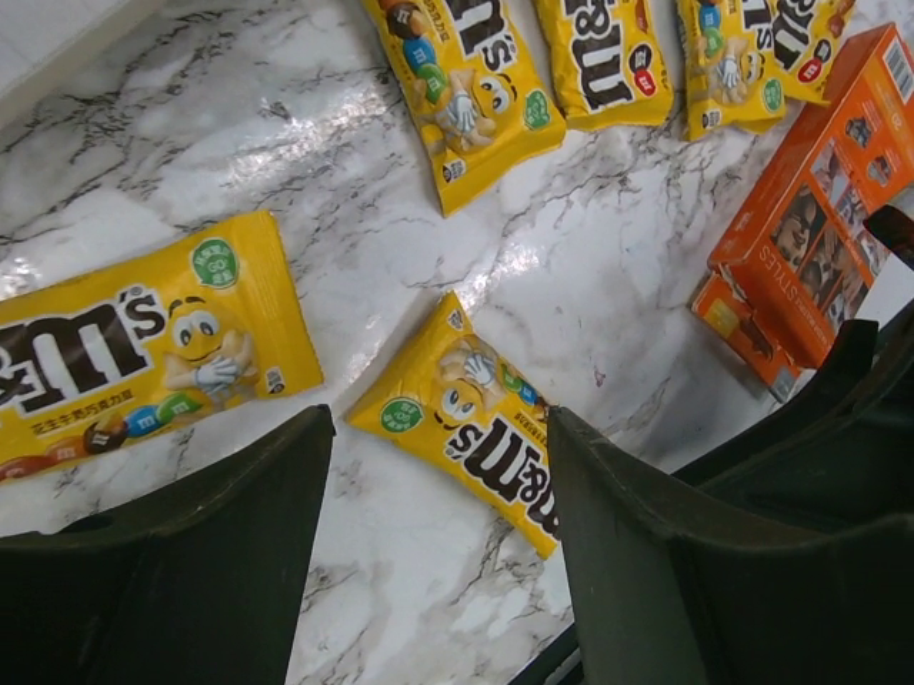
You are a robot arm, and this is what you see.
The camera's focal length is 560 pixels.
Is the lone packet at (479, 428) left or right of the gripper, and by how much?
right 14 mm
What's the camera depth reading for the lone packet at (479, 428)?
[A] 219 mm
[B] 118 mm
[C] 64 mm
[A] 219 mm
